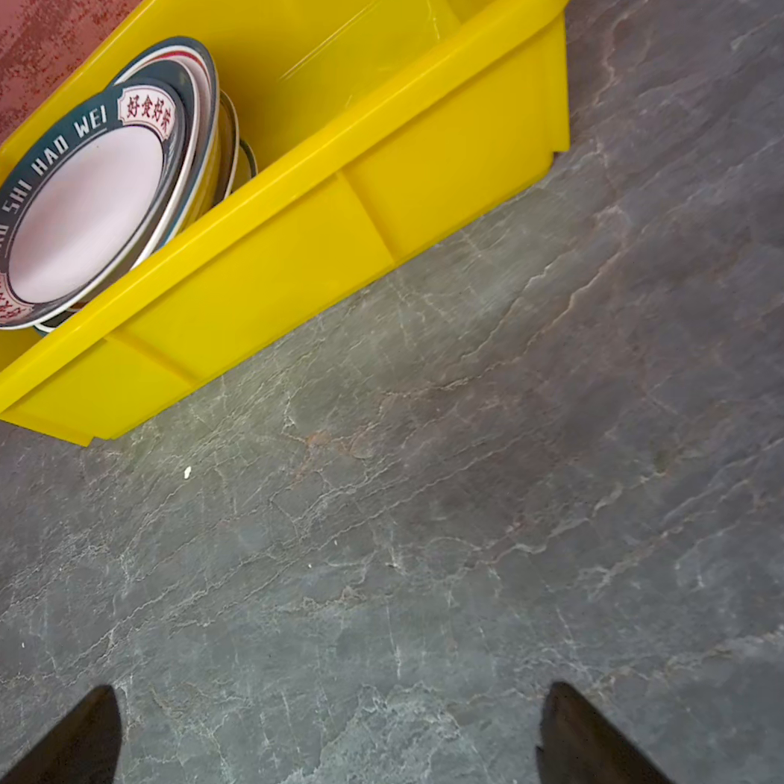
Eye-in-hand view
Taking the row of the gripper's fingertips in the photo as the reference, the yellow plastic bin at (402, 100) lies above it.
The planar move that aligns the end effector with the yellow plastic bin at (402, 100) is 0.030 meters to the right and 0.109 meters up.
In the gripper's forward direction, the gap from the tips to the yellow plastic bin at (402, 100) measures 0.167 meters.
